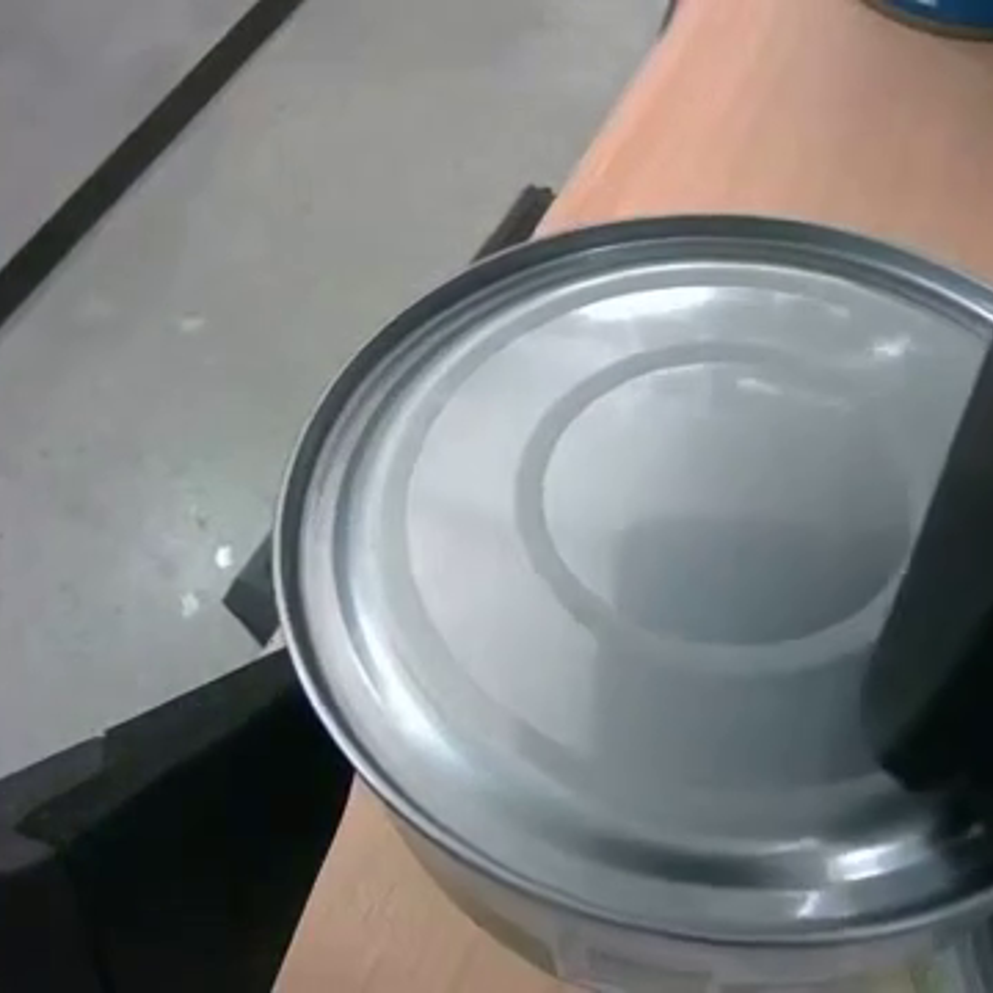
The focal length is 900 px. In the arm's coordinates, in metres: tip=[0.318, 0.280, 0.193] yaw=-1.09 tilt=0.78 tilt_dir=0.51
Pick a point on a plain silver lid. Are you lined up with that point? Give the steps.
Plain silver lid: at (624, 525)
Where the gripper would land if it went straight down: (713, 662)
Error right in the picture ≈ -0.010 m
Error up in the picture ≈ 0.006 m
Picture right, in the arm's axes = (cos(yaw), sin(yaw)) = (cos(-1.09), sin(-1.09)) = (0.462, -0.887)
Picture up, in the arm's axes = (-sin(yaw), cos(yaw)) = (0.887, 0.462)
Move = error right × picture right + error up × picture up = -0.010 × (0.462, -0.887) + 0.006 × (0.887, 0.462) = (0.001, 0.012) m
Goal = tip + move = (0.318, 0.280) + (0.001, 0.012) = (0.319, 0.292) m
Length of the move = √(0.001² + 0.012²) = 0.012 m
Lined up (within 0.02 m)? 0.012 < 0.02, so yes
